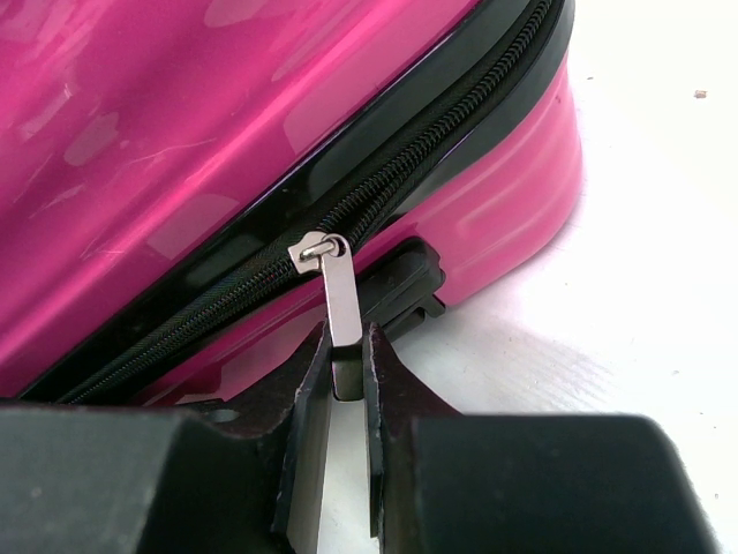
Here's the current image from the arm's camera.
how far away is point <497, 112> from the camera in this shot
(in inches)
Point <497, 112> appears at a camera distance of 5.1 inches.

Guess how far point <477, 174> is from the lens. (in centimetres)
Point <477, 174> lies at roughly 15.4 centimetres from the camera.

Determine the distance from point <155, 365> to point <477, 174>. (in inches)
Measured point to point, point <155, 365> and point <477, 174> are 5.2 inches apart.

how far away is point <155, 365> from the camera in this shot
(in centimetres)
The distance between the lens and point <155, 365> is 16.0 centimetres.

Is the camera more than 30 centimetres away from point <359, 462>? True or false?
False

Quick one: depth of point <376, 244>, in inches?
The z-distance from the camera to point <376, 244> is 6.3 inches.

